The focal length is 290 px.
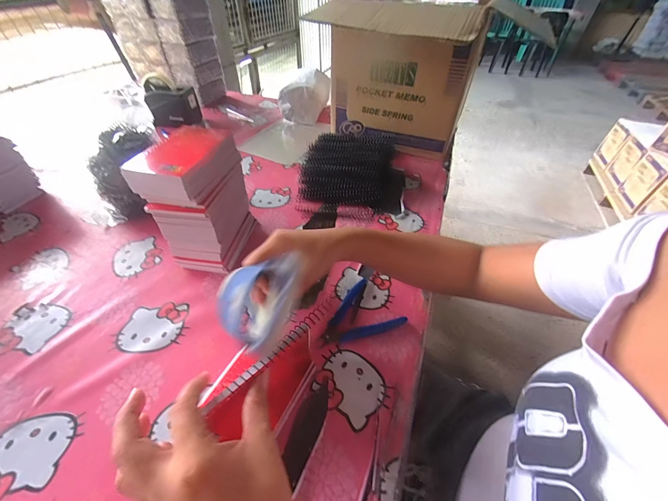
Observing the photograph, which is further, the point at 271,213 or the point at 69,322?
the point at 271,213

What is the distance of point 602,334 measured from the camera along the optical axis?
191 millimetres

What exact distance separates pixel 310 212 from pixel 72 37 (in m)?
1.766

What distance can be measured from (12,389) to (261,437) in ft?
1.111

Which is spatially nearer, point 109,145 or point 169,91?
point 109,145

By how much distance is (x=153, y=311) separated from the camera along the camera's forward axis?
1.305ft

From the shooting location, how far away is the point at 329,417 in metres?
0.308

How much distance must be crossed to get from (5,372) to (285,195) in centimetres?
46.6

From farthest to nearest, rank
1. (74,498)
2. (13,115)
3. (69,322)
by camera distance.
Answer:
(13,115) → (69,322) → (74,498)

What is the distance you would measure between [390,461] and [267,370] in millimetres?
157

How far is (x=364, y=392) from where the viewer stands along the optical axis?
0.326 meters

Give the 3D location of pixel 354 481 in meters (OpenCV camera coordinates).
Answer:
(0.020, 0.219, 0.271)

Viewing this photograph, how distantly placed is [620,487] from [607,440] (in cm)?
2.2

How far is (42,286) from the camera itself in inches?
16.79

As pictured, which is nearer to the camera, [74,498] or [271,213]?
[74,498]

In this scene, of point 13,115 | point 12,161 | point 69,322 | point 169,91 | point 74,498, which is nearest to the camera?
point 74,498

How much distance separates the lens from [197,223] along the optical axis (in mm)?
387

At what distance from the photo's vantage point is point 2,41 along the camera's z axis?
1.188 m

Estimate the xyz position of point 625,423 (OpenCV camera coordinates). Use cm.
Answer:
(16.5, 9.8, 16.2)

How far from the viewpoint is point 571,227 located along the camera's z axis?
181.0 centimetres

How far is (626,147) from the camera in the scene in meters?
1.925

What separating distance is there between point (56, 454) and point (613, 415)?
46.7 centimetres

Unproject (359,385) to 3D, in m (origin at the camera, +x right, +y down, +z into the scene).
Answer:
(0.030, 0.157, 0.332)
